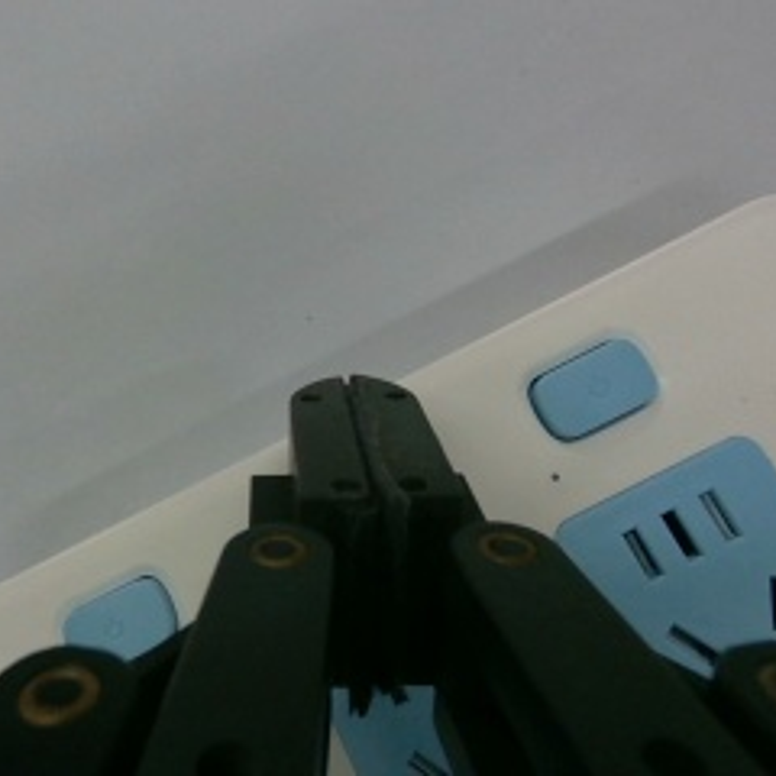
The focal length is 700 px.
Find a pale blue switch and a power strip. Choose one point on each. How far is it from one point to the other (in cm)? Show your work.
Pale blue switch: at (596, 386), depth ≈ 11.0 cm
Power strip: at (761, 337), depth ≈ 11.0 cm
Gap in the image plane ≈ 2.7 cm
Depth gap = 11.0 − 11.0 = 0.0 cm
Straight-line distance = √(gap in the image plane² + depth gap²) = √(2.7² + 0.0²) = 2.7 cm
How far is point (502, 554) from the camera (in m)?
0.071
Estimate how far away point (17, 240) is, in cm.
16.4
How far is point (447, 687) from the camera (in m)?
0.076
